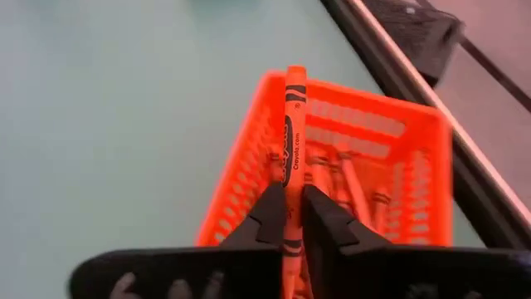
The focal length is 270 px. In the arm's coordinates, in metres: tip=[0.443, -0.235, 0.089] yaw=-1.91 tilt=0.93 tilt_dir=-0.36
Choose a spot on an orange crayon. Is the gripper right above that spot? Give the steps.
Orange crayon: at (294, 124)
Where the gripper would land: (295, 196)
Offset right in the picture ≈ -0.002 m
Offset up in the picture ≈ 0.017 m
Picture right, in the arm's axes = (cos(yaw), sin(yaw)) = (cos(-1.91), sin(-1.91)) = (-0.333, -0.943)
Picture up, in the arm's axes = (-sin(yaw), cos(yaw)) = (0.943, -0.333)
Move = offset right · picture right + offset up · picture up = -0.002 · (-0.333, -0.943) + 0.017 · (0.943, -0.333) = (0.017, -0.004) m
Goal = tip + move = (0.443, -0.235) + (0.017, -0.004) = (0.460, -0.239) m
Distance to move = √(0.017² + (-0.004)²) = 0.017 m
Lined up (within 0.02 m)? 0.017 < 0.02, so yes
